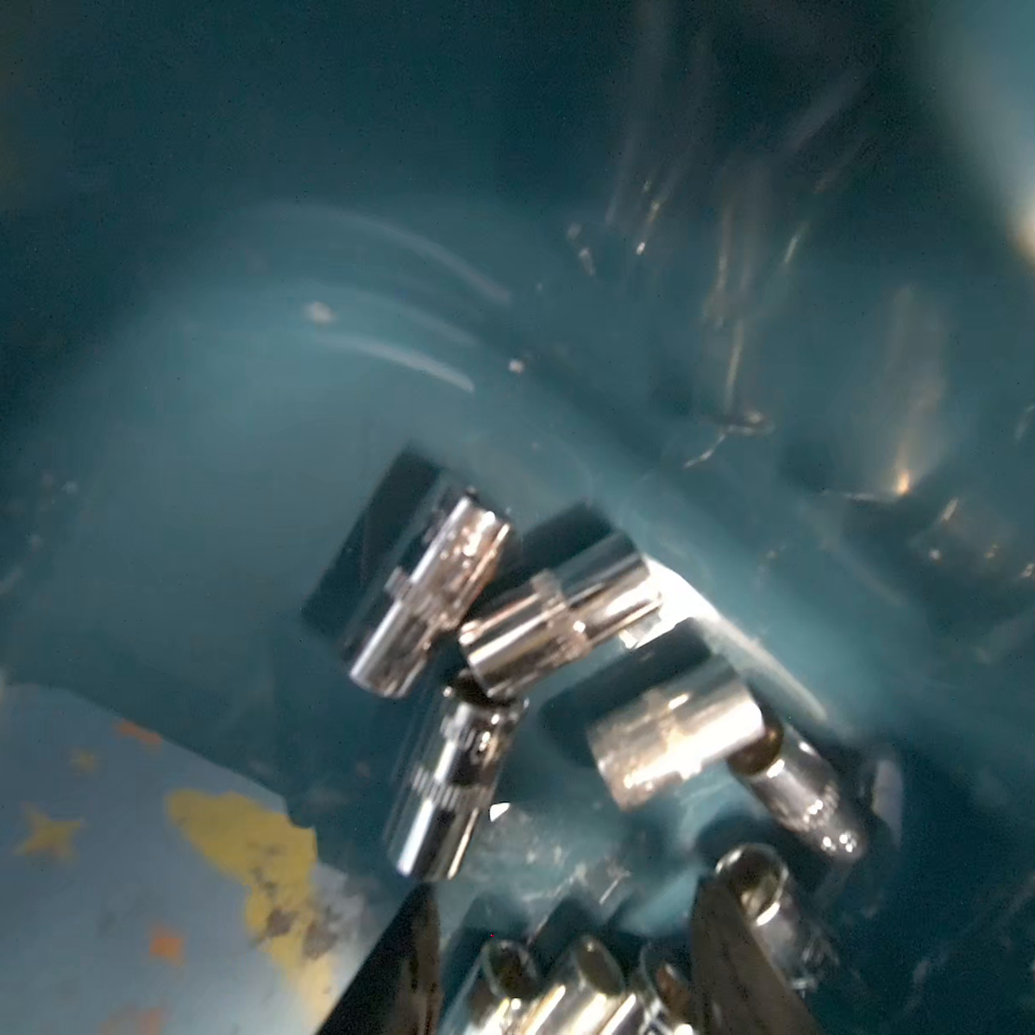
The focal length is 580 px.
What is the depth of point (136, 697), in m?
0.078
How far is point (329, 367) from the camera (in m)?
0.072
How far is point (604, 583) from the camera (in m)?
0.081
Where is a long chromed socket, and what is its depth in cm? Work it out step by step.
Pixel: (694, 717)
Endpoints: (601, 772), (748, 689)
Size in the image = √((748 − 601)² + (772 − 689)²) = 169 px
True size ≈ 2.6 cm
Depth = focal length × true size / size in the image = 580 × 2.6 / 169 = 8.9 cm
